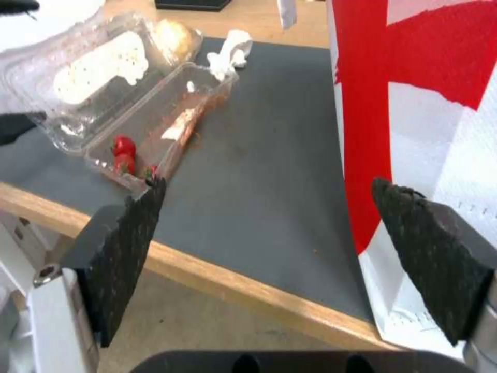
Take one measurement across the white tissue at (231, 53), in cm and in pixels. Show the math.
Real span ≈ 8.8 cm
Edges: (212, 74), (249, 36)
Apparent span = √((249 − 212)² + (74 − 36)²) = 53 px
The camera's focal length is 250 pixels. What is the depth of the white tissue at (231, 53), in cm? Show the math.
Distance = focal length × real span / apparent span = 250 × 8.8 / 53 = 41.5 cm
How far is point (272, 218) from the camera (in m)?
0.264
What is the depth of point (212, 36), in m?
0.567
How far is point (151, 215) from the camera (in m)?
0.108
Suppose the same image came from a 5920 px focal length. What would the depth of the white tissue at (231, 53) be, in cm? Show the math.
Distance = focal length × real span / apparent span = 5920 × 8.8 / 53 = 982.9 cm
